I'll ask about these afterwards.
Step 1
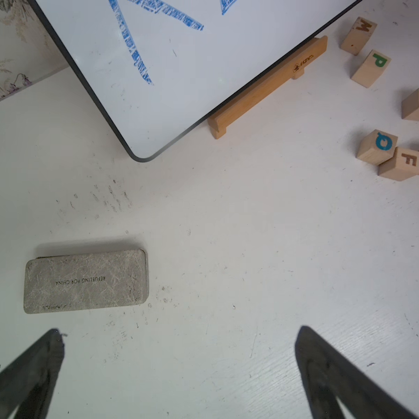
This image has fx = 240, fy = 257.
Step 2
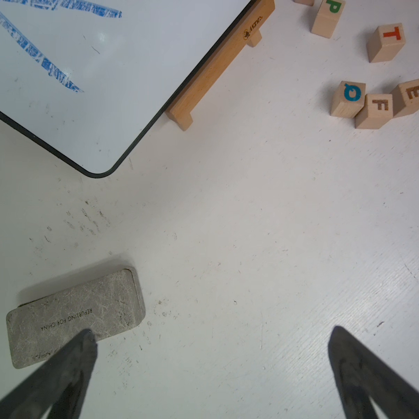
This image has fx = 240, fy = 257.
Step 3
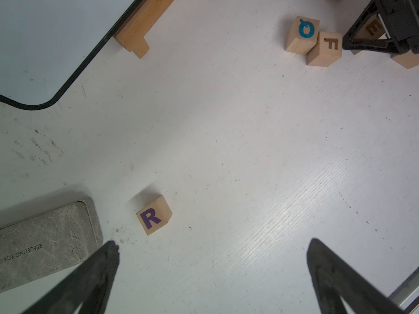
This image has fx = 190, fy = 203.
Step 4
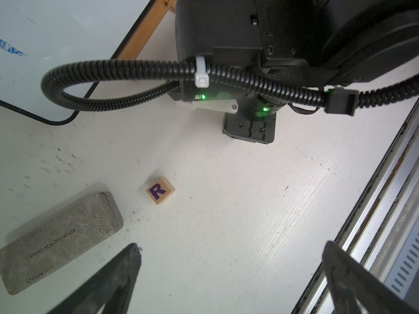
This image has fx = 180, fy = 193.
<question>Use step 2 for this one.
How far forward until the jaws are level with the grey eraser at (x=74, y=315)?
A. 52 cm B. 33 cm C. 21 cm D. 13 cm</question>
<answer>D</answer>
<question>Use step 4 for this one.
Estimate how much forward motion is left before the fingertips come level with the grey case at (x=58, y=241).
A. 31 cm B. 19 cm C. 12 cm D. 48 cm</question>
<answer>C</answer>
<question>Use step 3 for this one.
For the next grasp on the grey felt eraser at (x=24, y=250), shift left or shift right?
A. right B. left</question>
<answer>B</answer>
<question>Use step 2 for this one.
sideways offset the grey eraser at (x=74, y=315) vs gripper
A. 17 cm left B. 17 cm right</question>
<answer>A</answer>
